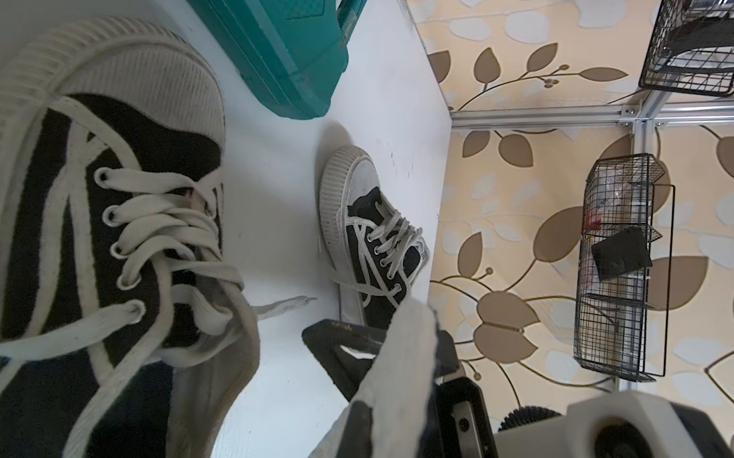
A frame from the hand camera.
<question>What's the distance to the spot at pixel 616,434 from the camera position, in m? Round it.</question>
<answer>0.13</answer>
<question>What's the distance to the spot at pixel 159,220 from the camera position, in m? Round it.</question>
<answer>0.15</answer>
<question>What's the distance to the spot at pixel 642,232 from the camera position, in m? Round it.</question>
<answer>0.55</answer>
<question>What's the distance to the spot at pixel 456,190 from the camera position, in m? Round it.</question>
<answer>0.86</answer>
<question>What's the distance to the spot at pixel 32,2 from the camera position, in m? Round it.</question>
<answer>0.15</answer>
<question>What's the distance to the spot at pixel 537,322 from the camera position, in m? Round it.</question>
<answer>0.73</answer>
